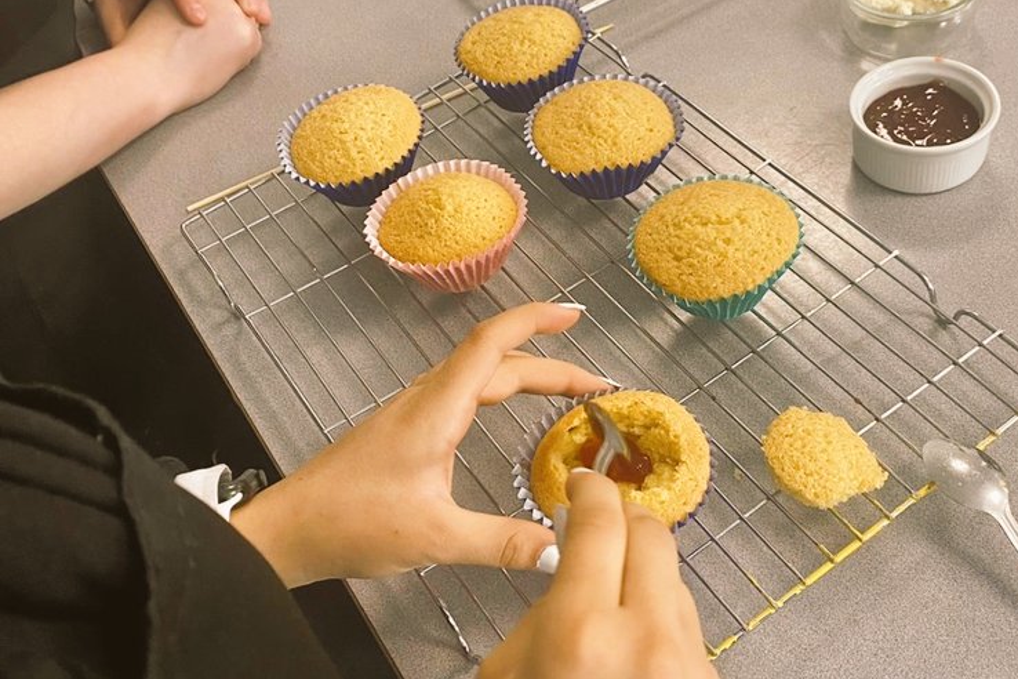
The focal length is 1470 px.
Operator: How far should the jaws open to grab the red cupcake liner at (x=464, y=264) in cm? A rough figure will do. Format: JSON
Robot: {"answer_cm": 8}
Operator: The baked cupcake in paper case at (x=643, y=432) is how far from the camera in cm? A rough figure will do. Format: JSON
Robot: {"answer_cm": 62}
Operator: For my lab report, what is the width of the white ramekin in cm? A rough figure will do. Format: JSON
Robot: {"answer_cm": 8}
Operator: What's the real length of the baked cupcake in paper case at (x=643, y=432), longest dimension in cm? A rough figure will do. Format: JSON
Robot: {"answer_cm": 8}
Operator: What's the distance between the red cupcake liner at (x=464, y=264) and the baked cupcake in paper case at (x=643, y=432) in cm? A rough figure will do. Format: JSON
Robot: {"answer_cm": 13}
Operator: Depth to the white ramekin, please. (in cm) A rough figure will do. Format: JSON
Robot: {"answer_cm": 71}
